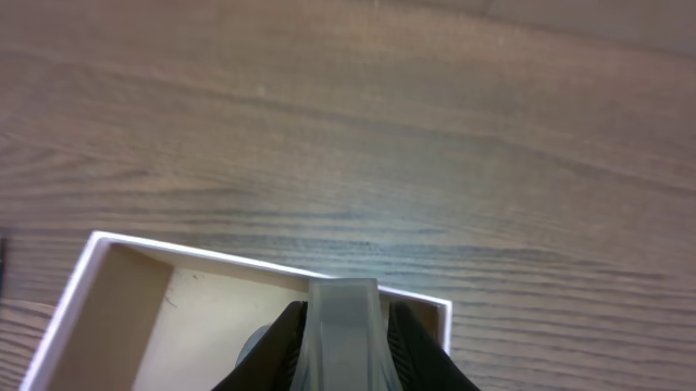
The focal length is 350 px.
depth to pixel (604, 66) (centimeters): 37
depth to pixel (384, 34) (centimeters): 37
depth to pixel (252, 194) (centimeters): 30
